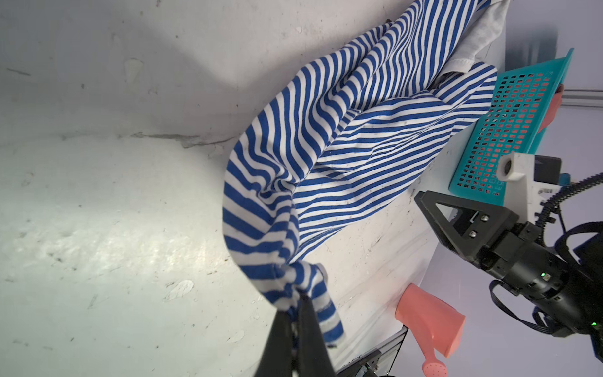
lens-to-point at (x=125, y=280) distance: 130 mm
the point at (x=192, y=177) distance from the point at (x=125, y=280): 67 mm
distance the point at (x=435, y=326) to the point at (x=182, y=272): 556 mm
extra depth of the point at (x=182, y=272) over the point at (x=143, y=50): 49 mm
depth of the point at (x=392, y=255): 422 mm
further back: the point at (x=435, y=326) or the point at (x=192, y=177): the point at (x=435, y=326)
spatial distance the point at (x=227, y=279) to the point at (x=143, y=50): 152 mm
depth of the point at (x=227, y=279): 180 mm
